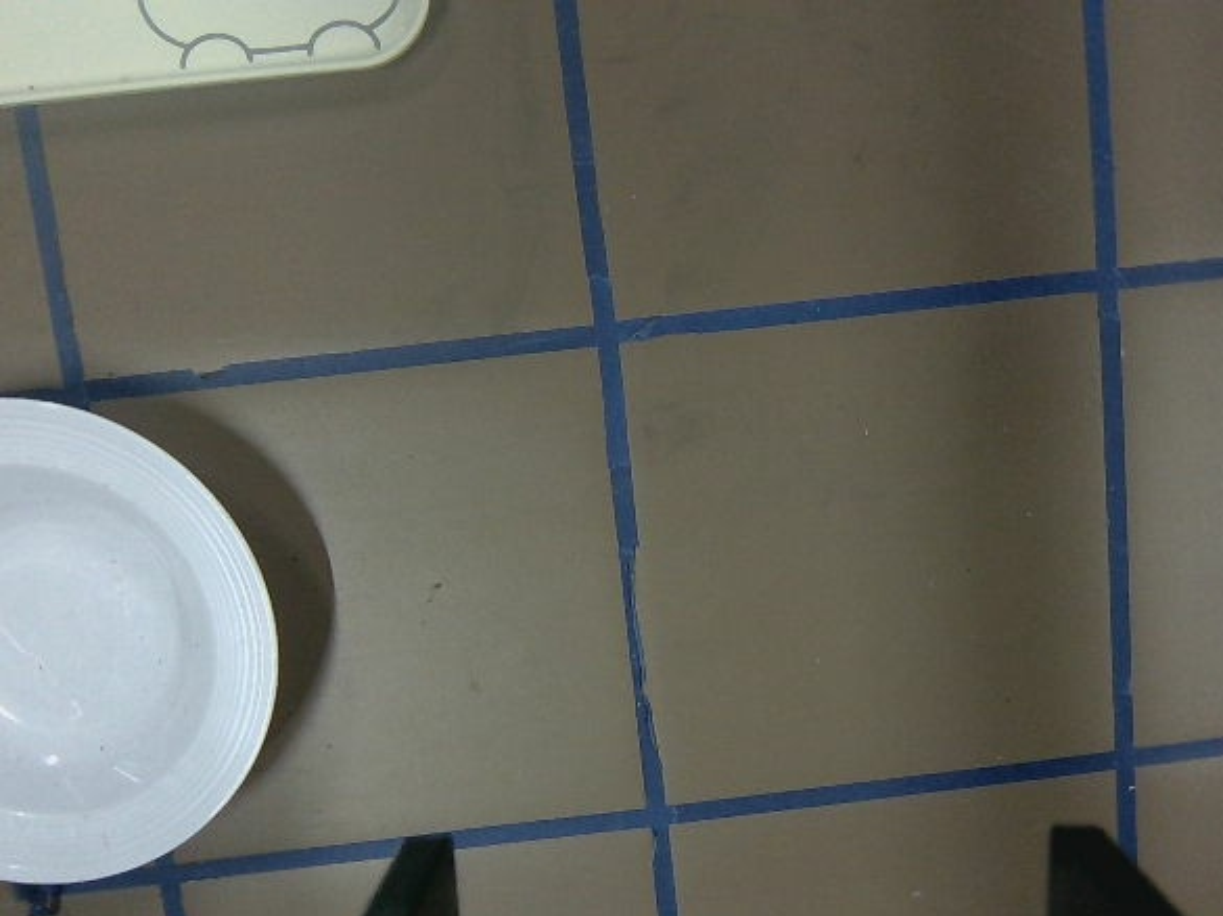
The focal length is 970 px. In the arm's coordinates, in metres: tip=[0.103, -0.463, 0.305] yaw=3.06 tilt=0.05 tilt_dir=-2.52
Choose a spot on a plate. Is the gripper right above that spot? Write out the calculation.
Plate: at (136, 617)
Going straight down, the gripper lands at: (675, 572)
Error right in the picture ≈ -0.256 m
Error up in the picture ≈ -0.014 m
Picture right, in the arm's axes = (cos(yaw), sin(yaw)) = (cos(3.06), sin(3.06)) = (-0.997, 0.082)
Picture up, in the arm's axes = (-sin(yaw), cos(yaw)) = (-0.082, -0.997)
Move = error right × picture right + error up × picture up = -0.256 × (-0.997, 0.082) + (-0.014) × (-0.082, -0.997) = (0.256, -0.007) m
New position = tip + move = (0.103, -0.463) + (0.256, -0.007) = (0.359, -0.470) m
Length of the move = √(0.256² + (-0.007)²) = 0.256 m
Lined up (within 0.02 m)? 0.256 ≥ 0.02, so no
